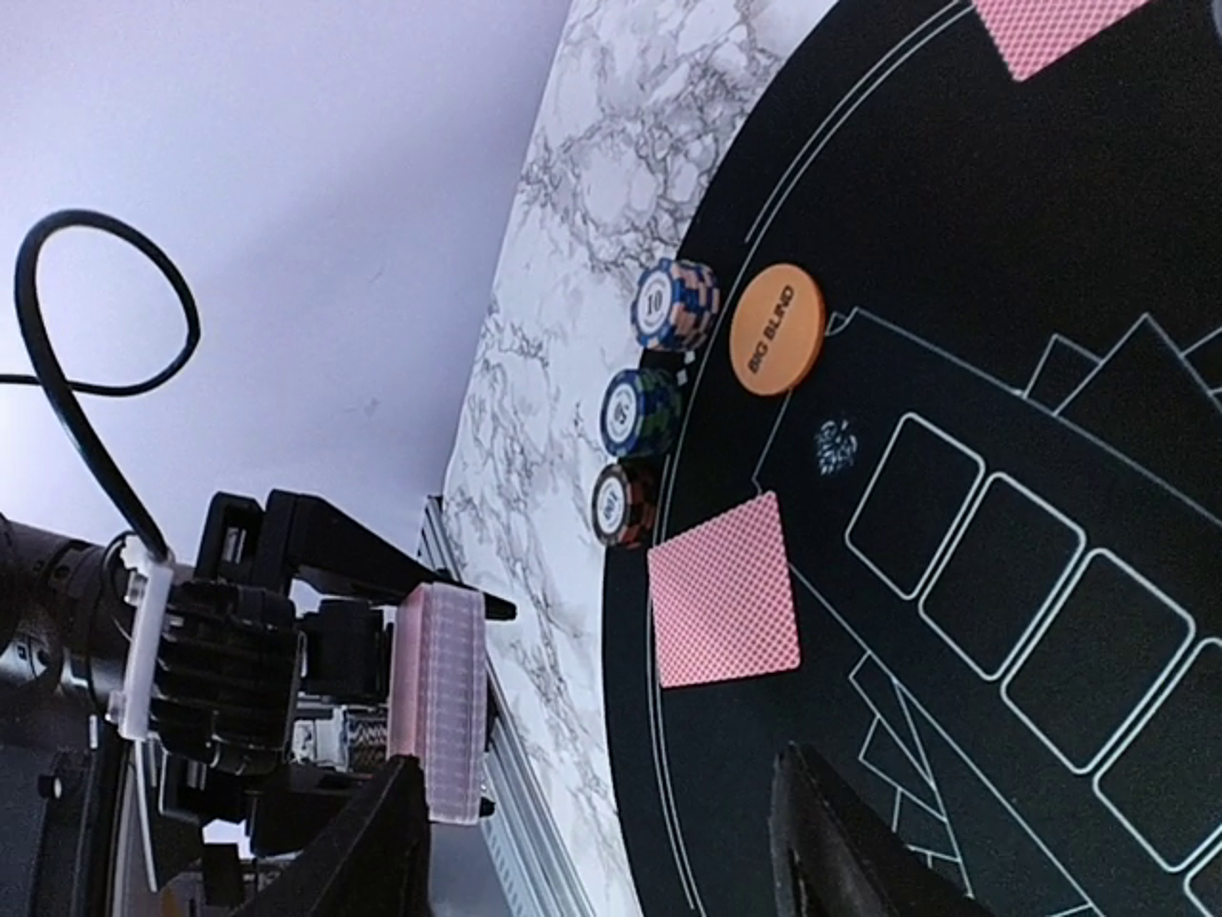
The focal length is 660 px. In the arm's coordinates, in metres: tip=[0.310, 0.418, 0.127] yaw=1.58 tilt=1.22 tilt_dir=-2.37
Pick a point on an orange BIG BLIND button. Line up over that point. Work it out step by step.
Orange BIG BLIND button: at (778, 325)
Going straight down, the gripper lands at: (980, 705)
Error right in the image: about -0.059 m
Error up in the image: about 0.133 m
Image right, in the arm's axes = (cos(yaw), sin(yaw)) = (cos(1.58), sin(1.58)) = (-0.009, 1.000)
Image up, in the arm's axes = (-sin(yaw), cos(yaw)) = (-1.000, -0.009)
Move = error right * image right + error up * image up = -0.059 * (-0.009, 1.000) + 0.133 * (-1.000, -0.009) = (-0.132, -0.060) m
Goal = tip + move = (0.310, 0.418) + (-0.132, -0.060) = (0.178, 0.358) m
Distance to move = sqrt((-0.132)^2 + (-0.060)^2) = 0.145 m
Lined up to begin with (within 0.02 m)? 0.145 >= 0.02, so no
